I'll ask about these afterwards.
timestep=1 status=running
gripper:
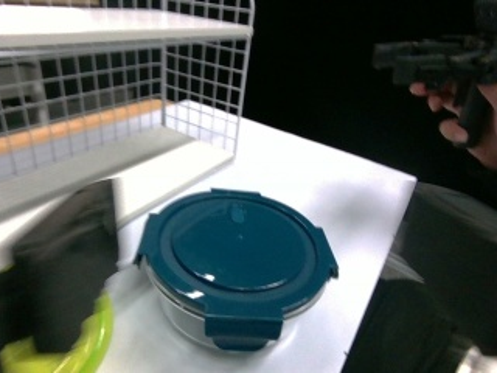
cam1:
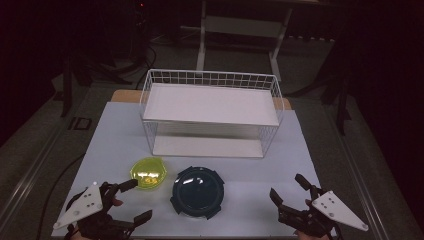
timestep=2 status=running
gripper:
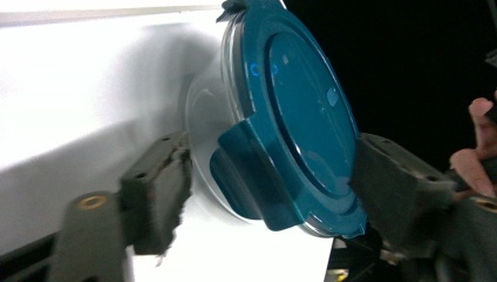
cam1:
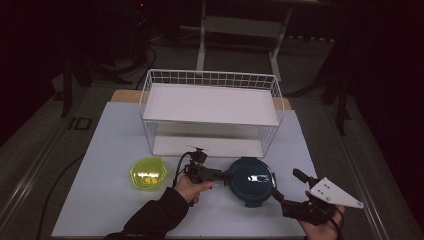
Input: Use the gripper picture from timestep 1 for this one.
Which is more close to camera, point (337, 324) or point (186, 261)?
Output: Point (186, 261) is nearer.
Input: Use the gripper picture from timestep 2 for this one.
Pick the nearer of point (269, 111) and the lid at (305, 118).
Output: Point (269, 111) is nearer the lens.
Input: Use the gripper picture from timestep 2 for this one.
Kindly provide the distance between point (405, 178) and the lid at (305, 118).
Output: Around 6.6 centimetres.
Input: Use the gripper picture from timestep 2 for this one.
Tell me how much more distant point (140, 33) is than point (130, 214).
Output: Looks like 8.3 centimetres.
